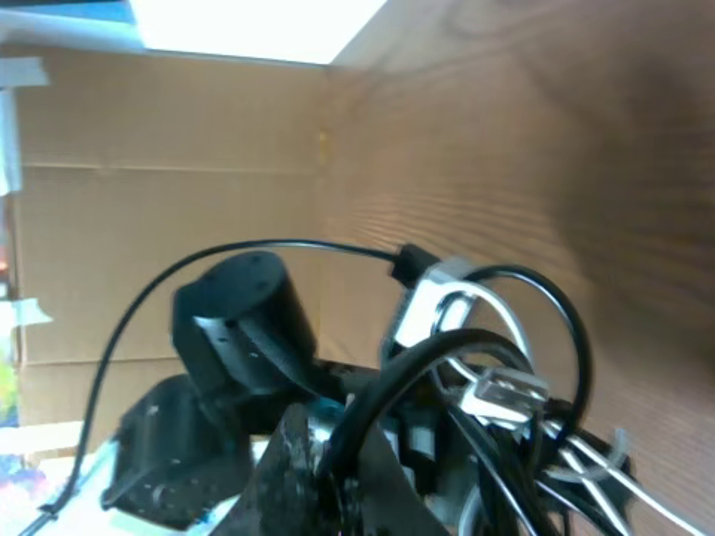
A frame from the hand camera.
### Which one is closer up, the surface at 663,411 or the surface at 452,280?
The surface at 452,280

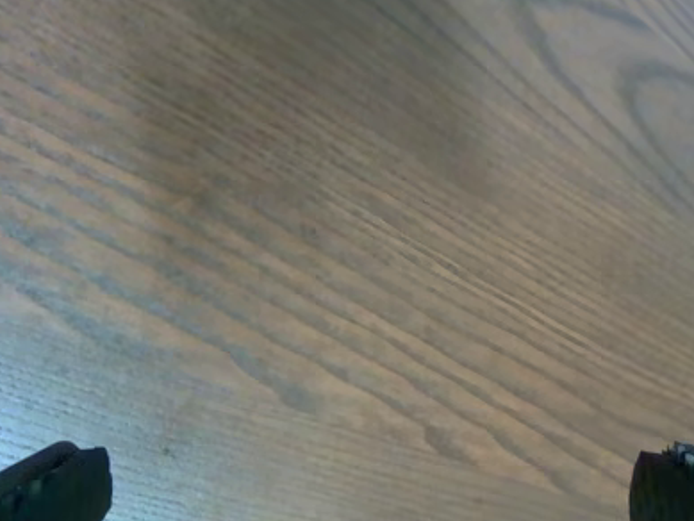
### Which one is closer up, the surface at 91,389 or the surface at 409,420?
The surface at 91,389

